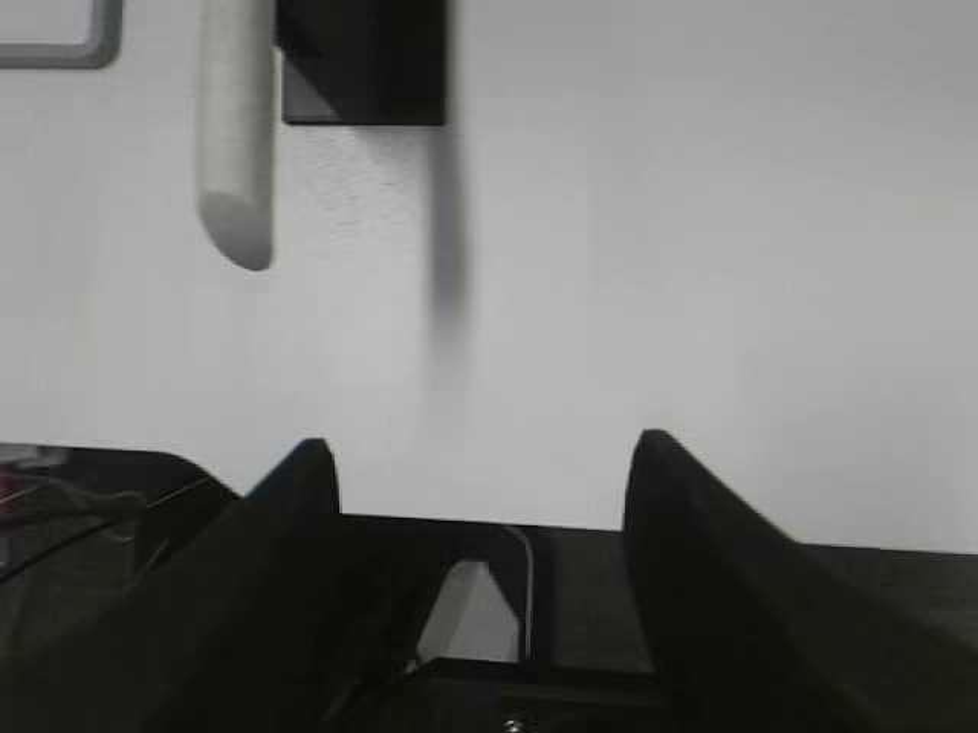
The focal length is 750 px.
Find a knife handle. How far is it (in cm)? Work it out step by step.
Pixel: (236, 139)
Opposite edges: (199, 134), (272, 135)
Span in pixels = sqrt((272 - 199)^2 + (135 - 134)^2) = 73 px
Physical span: about 2.0 cm
Distance from the camera = focal length * physical span / span in pixels = 750 * 2.0 / 73 = 20.5 cm
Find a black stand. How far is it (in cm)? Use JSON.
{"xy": [364, 61], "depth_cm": 32.7}
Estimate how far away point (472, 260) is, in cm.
35.0
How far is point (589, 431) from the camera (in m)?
0.341
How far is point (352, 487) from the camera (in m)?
0.351
